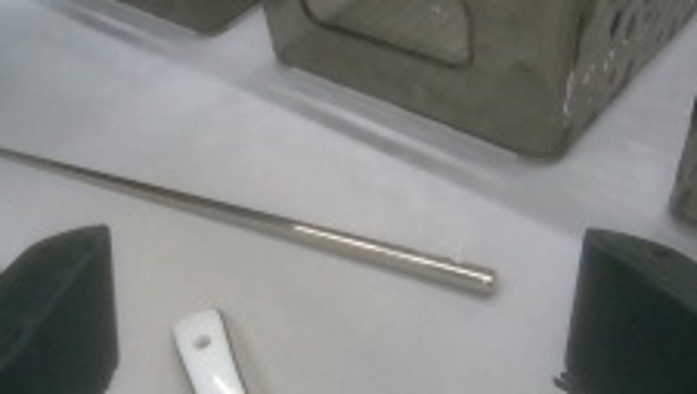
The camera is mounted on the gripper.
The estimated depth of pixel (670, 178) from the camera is 24.6 centimeters.
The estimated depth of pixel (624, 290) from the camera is 9.0 centimeters.
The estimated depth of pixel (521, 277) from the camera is 22.2 centimeters.
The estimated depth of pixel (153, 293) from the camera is 23.5 centimeters.
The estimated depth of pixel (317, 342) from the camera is 21.3 centimeters.
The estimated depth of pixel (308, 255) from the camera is 24.0 centimeters.
